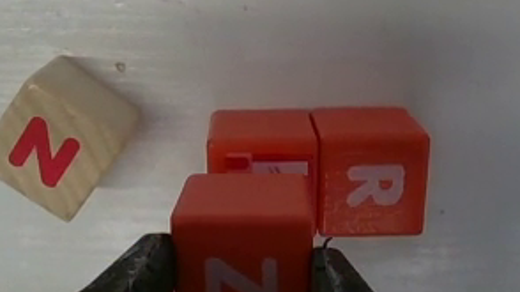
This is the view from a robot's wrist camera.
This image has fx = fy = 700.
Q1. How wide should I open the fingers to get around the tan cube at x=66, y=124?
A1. 29 millimetres

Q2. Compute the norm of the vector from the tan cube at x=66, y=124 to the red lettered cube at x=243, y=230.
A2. 65 millimetres

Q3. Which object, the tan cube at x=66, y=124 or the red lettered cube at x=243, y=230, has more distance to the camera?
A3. the tan cube

